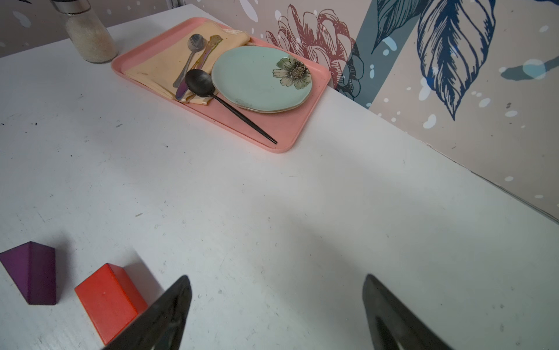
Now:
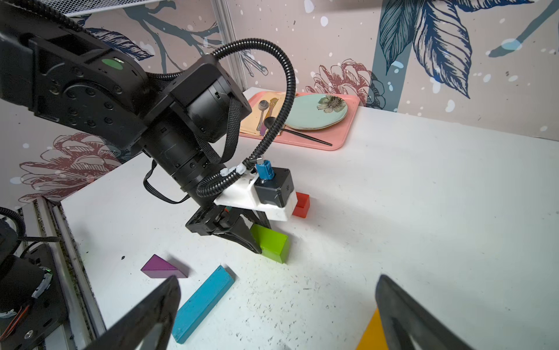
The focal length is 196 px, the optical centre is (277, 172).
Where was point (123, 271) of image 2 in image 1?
out of view
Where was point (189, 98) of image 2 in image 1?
moved
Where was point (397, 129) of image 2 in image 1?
[364, 137]
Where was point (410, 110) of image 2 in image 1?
[385, 112]
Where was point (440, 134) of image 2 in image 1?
[409, 158]
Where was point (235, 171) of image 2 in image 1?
moved
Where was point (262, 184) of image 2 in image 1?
moved
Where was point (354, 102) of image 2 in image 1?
[323, 78]
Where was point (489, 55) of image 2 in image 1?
[502, 73]
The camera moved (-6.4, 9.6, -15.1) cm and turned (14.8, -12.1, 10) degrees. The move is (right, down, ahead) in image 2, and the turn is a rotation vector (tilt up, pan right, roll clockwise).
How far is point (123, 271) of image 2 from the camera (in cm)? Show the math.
Match in image 1: out of view, so can't triangulate
Estimated depth ≈ 33.2 cm
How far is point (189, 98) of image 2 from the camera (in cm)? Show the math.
Match in image 1: it moved, so can't triangulate
Estimated depth ≈ 19.9 cm
